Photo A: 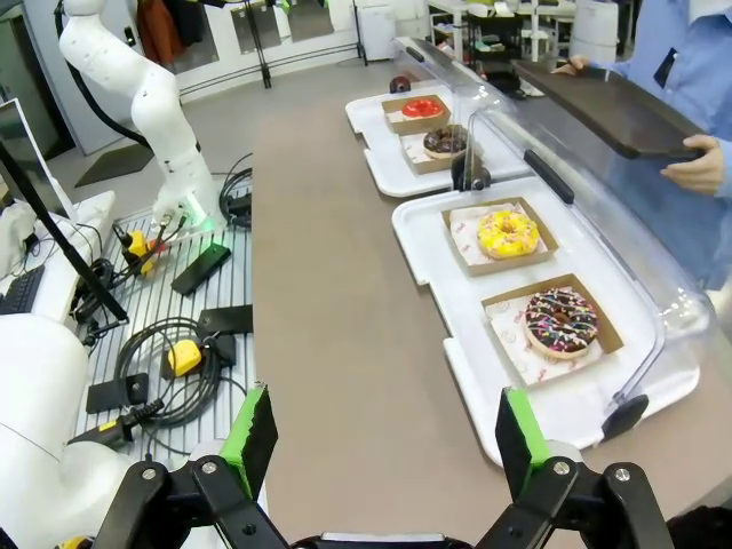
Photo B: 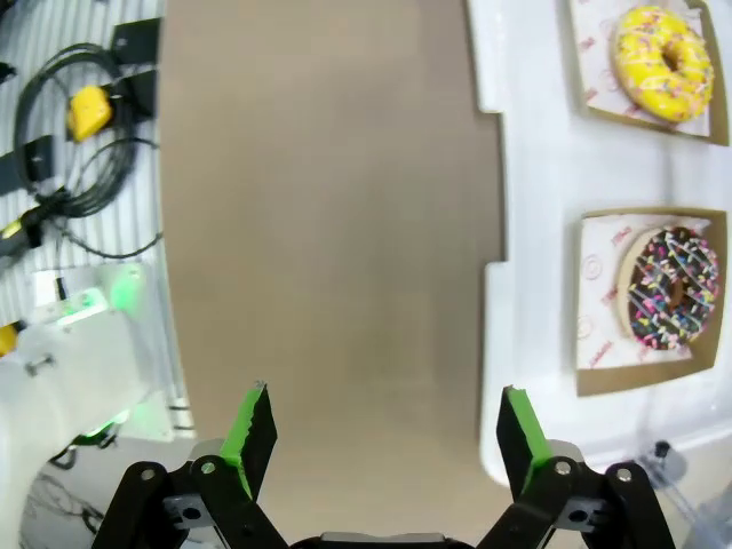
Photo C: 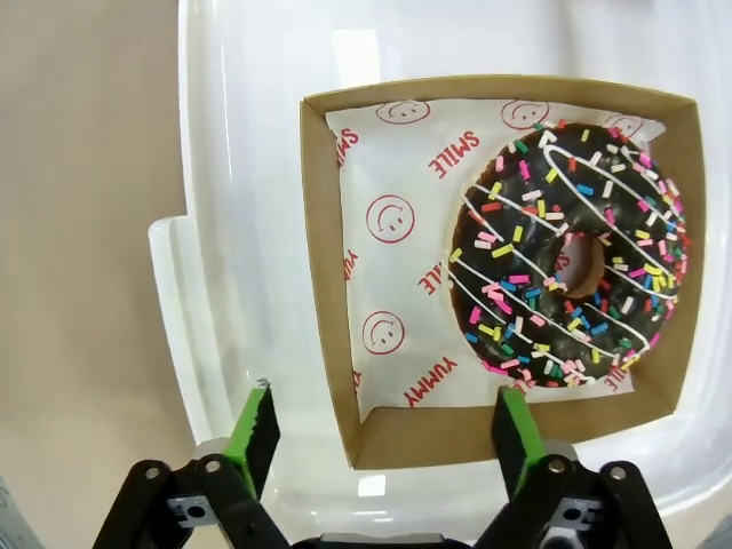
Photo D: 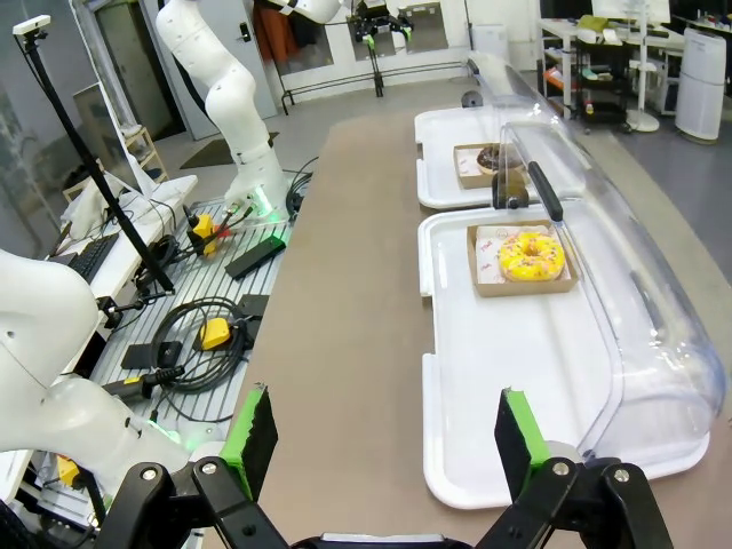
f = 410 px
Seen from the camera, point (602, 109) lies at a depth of 261.2 centimeters.
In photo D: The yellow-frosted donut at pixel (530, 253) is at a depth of 54.2 centimeters.
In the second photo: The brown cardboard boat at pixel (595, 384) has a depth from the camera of 27.8 centimeters.
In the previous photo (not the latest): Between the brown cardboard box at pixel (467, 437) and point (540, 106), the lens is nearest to point (540, 106).
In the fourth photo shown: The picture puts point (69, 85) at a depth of 284.8 centimeters.
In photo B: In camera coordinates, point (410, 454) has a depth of 32.1 centimeters.
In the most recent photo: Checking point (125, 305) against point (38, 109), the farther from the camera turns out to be point (38, 109).
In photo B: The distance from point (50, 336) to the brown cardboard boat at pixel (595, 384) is 52.1 centimeters.
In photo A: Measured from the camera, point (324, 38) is 381.6 centimeters away.
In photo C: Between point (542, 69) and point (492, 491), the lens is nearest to point (542, 69).
